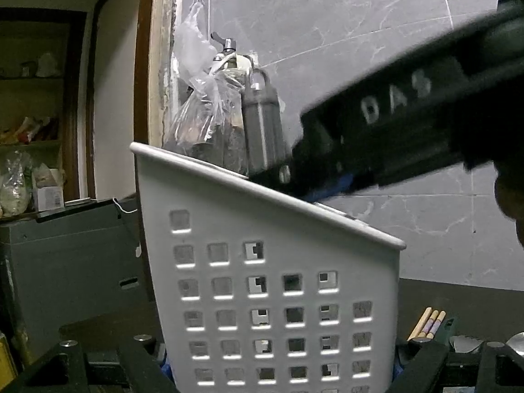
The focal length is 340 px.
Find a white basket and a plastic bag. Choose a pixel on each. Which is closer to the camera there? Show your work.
White basket: pixel (278, 292), depth ≈ 9.6 cm
Plastic bag: pixel (14, 193), depth ≈ 137.7 cm
Depths: 9.6 < 137.7
Answer: white basket
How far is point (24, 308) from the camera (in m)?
0.80
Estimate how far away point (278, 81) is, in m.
0.68
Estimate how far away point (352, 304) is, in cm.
9.7
